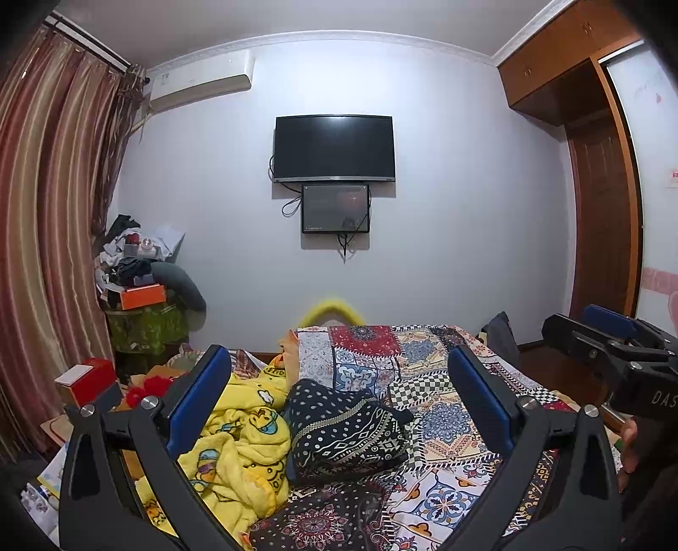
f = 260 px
| the orange box at (142, 297) camera distance | 1.06 m |
| distance from camera to the crumpled yellow cartoon-print blanket at (237, 449) | 0.37 m |
| farther of the dark navy patterned garment at (345, 432) and the TV at (335, 148) | The TV |
